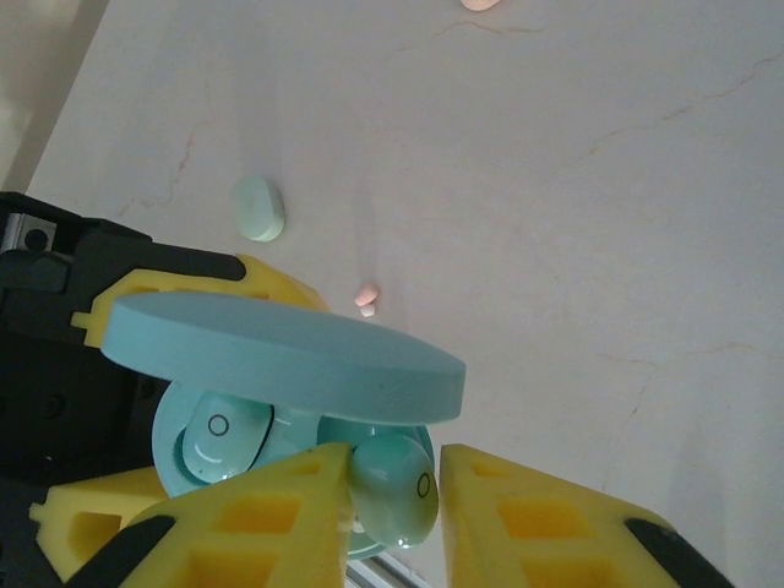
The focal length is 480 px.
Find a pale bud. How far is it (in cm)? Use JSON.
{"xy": [259, 206], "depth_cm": 41.9}
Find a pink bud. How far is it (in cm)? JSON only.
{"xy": [365, 297], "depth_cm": 39.4}
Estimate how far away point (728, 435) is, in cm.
31.2
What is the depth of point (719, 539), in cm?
30.9
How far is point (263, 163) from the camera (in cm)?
45.2
